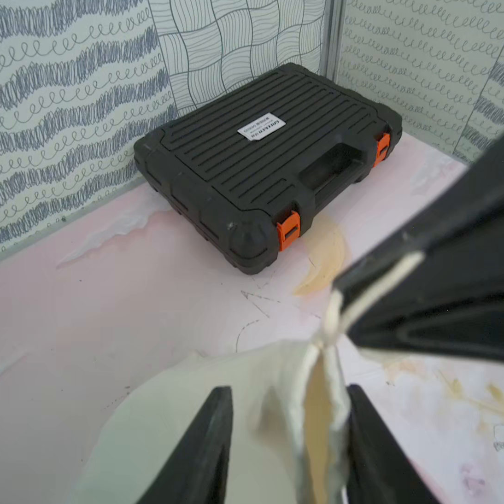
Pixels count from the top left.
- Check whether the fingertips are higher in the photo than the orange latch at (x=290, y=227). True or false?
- False.
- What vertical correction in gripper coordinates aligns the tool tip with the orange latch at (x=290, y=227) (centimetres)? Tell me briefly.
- It's 9.5 centimeters down in the gripper's frame.
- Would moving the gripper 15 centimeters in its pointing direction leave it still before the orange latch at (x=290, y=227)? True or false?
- True
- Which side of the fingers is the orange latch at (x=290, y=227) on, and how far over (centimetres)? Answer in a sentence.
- Centering the tool tip on the orange latch at (x=290, y=227) calls for a sideways translation of 0.6 centimeters right.
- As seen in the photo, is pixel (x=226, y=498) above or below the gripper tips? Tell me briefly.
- Pixel (x=226, y=498) appears below the gripper tips in the photo.
